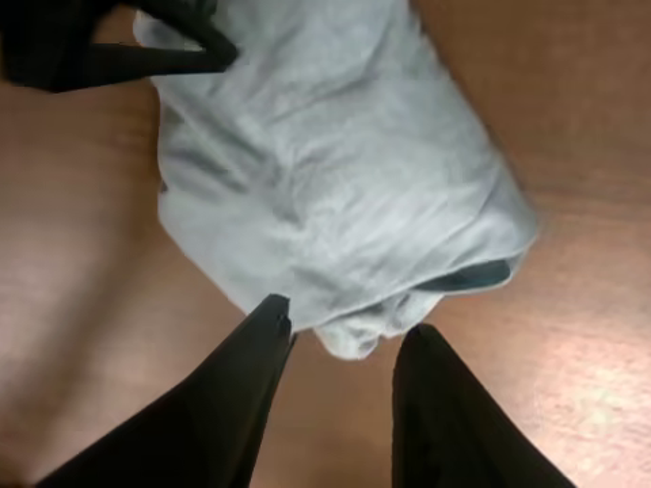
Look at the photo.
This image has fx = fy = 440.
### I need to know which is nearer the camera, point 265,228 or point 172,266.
point 265,228

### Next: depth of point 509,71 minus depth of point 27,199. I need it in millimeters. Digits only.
-111

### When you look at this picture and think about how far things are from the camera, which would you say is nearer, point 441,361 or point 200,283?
point 441,361

